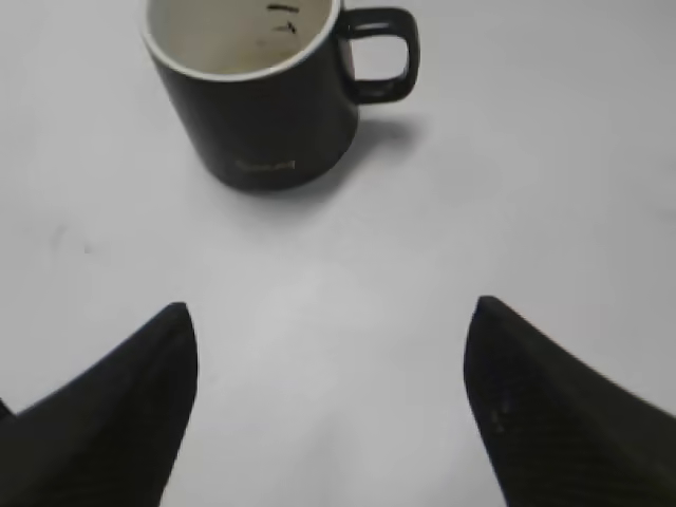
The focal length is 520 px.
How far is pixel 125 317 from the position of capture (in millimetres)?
248

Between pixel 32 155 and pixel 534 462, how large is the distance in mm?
293

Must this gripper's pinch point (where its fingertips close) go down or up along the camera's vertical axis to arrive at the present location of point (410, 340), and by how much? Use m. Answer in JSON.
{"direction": "down", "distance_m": 0.023}

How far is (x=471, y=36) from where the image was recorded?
0.298 metres

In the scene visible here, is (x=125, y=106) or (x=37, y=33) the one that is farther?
(x=37, y=33)

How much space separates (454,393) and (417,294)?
0.046 metres

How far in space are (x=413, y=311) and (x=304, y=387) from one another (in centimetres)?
6.0

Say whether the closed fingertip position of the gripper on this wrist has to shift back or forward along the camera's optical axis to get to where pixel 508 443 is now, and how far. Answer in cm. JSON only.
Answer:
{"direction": "back", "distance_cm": 2.1}

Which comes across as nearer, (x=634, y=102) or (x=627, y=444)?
(x=627, y=444)

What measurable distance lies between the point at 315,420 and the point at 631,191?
0.611ft

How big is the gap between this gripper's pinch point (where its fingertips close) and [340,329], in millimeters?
119

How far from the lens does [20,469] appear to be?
6.2 cm

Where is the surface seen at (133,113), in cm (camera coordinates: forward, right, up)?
(29.1, -11.5, 6.8)

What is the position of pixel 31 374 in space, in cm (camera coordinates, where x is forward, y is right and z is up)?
(24.2, -14.3, -6.5)

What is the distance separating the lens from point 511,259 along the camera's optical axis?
246 millimetres

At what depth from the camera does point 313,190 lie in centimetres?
26.7

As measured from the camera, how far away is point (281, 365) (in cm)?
23.5

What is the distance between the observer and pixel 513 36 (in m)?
0.296

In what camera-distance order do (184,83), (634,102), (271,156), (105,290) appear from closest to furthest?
(184,83), (271,156), (105,290), (634,102)

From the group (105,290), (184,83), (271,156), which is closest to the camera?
(184,83)

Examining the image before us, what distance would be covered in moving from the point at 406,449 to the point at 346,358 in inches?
1.76

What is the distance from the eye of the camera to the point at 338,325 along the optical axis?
24.0 cm

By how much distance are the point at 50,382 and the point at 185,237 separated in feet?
0.293

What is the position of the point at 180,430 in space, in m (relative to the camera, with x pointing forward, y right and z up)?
(0.109, -0.033, -0.041)

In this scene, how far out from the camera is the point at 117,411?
0.079m

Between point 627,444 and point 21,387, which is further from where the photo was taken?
point 21,387

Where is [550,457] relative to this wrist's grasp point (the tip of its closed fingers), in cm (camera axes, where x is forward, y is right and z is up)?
(-3.8, 3.5, -1.0)
